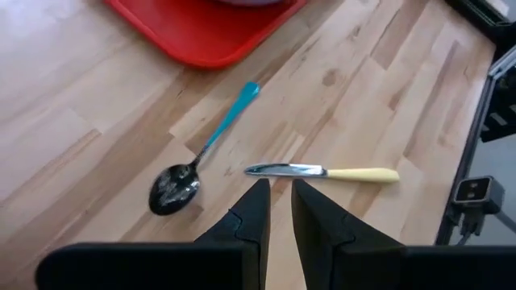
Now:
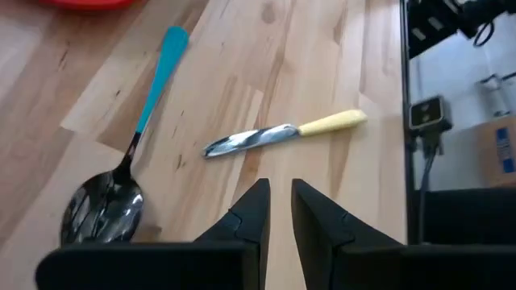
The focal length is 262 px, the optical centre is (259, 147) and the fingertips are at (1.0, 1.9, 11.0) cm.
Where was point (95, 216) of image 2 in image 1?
[170, 187]
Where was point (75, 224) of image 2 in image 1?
[160, 186]
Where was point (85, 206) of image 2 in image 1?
[167, 179]
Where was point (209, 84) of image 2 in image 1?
[264, 124]
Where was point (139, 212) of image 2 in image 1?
[194, 192]
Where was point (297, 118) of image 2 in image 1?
[329, 163]
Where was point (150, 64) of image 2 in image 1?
[227, 104]
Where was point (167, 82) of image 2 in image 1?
[234, 118]
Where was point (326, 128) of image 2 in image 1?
[353, 177]
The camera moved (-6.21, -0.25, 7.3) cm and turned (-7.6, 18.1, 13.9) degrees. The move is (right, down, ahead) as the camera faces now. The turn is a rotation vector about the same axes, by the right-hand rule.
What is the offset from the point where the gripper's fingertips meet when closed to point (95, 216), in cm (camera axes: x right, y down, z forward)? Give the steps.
Match in image 1: (170, 187)
Lens distortion: small
With the camera's turn undone = (170, 187) rotated by (7.6, -18.1, -13.9) degrees = (77, 190)
Shift in y = 190 - 216 = -26 px
Pixels from centre = 190 - 147 = 43 px
Depth = (focal length * move down - pixels from centre * move ahead) / shift = (262 * (-0.25) - 43 * 7.3) / (-26) = (-65.5 - 313.9) / (-26) = -379.4 / (-26) = 14.6 cm
Right of the camera = (x - centre x) * depth / focal length = (95 - 259) * 14.6 / 262 = -9.1 cm
Down from the camera = (y - centre y) * depth / focal length = (216 - 147) * 14.6 / 262 = 3.8 cm
From the fingertips = (right, down, depth) - fingertips = (-9.1, 3.8, 14.6) - (1.0, 1.9, 11.0) = (-10.1, 1.9, 3.6) cm
Between the fingers? no
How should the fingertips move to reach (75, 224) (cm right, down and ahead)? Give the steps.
Match in image 1: (160, 186)
Lens distortion: small
With the camera's turn undone = (160, 186) rotated by (7.6, -18.1, -13.9) degrees = (64, 193)
Shift in y = 193 - 224 = -31 px
Pixels from centre = 193 - 147 = 46 px
Depth = (focal length * move down - pixels from centre * move ahead) / shift = (262 * (-0.25) - 46 * 7.3) / (-31) = (-65.5 - 335.8) / (-31) = -401.3 / (-31) = 12.9 cm
Right of the camera ≈ -9.2 cm
Down from the camera ≈ 3.9 cm
From the fingertips = (right, down, depth) - fingertips = (-9.2, 3.9, 12.9) - (1.0, 1.9, 11.0) = (-10.2, 2.0, 1.9) cm
Between the fingers? no
